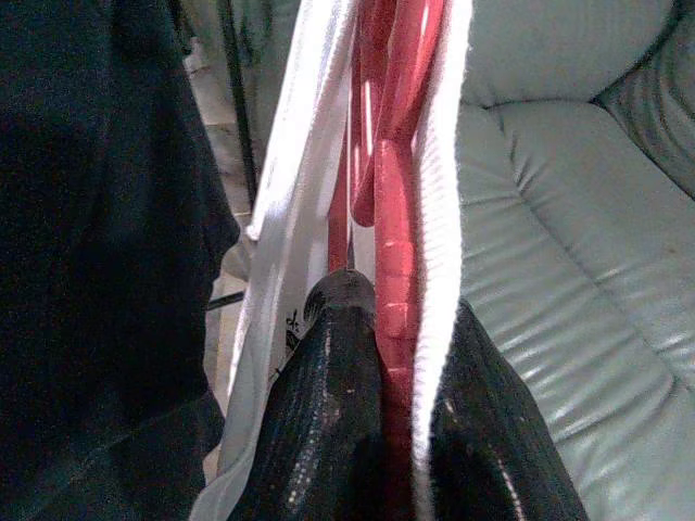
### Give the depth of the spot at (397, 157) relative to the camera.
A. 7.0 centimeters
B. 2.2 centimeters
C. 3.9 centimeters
A. 7.0 centimeters

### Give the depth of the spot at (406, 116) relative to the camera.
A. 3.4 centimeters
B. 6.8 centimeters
B. 6.8 centimeters

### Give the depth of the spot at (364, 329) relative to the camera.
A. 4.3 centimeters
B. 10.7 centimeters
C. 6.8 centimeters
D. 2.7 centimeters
C. 6.8 centimeters

